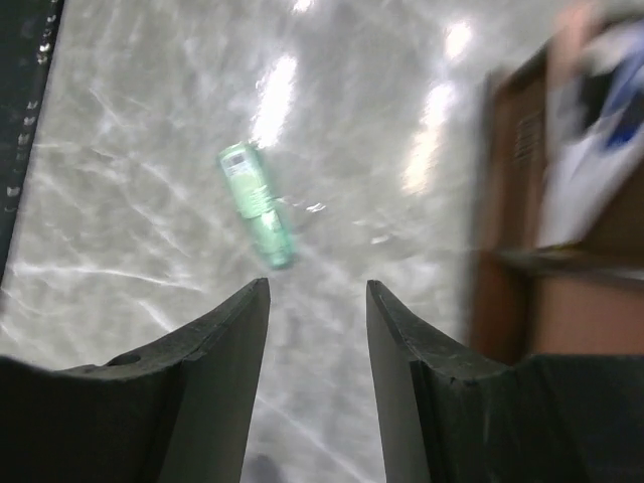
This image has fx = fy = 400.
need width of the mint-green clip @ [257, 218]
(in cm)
It measures about 2.7 cm.
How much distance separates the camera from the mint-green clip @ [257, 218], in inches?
Estimated at 10.3 in.
